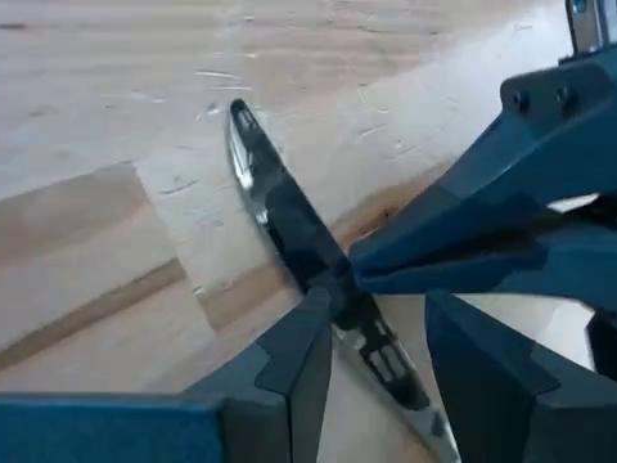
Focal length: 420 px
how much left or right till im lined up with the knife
Maybe 1.6 cm left.
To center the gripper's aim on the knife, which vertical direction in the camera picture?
Up, in the camera frame.
